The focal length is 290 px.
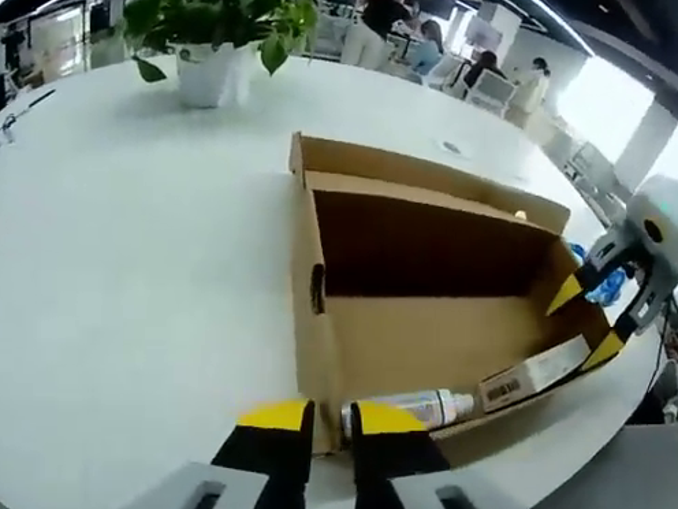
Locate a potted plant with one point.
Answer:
(226, 7)

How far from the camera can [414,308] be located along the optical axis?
251mm

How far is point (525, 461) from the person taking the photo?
0.172m

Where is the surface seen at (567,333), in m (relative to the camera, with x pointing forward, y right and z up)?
(0.238, 0.257, -0.084)

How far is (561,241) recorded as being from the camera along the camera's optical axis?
259 mm

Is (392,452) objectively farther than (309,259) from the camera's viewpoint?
No

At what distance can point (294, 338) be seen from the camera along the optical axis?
0.688 feet

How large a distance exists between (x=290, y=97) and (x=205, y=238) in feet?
1.351

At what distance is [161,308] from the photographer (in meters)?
0.195

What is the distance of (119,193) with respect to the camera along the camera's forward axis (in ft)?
0.848

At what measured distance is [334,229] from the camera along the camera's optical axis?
208 mm

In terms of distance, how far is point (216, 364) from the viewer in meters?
0.181

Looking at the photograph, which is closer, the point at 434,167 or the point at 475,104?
the point at 434,167

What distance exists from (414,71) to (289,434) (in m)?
2.842

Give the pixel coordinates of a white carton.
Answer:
[539,371]

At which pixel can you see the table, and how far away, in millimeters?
[88, 266], 194 millimeters

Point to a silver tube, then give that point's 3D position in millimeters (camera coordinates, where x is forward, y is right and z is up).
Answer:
(416,404), at (166, 51, -97)

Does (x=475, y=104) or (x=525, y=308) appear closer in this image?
(x=525, y=308)

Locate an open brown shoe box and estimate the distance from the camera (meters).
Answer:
(429,335), 0.236 meters

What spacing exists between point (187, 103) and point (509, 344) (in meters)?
0.608

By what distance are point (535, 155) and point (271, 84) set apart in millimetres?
911

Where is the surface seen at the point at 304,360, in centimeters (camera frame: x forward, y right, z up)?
(16.5, -2.1, -6.4)
